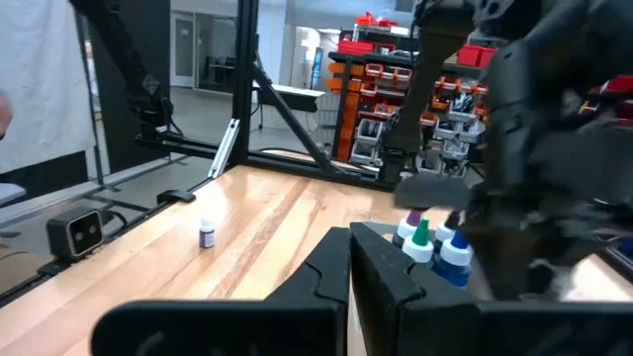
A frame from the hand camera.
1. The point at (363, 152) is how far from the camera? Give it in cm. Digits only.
241.7
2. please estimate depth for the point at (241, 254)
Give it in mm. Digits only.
422
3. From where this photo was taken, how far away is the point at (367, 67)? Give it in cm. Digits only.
237.6
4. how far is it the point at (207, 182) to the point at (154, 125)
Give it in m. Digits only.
0.269
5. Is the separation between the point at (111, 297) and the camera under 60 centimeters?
Yes.
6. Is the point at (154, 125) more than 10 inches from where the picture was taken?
Yes.
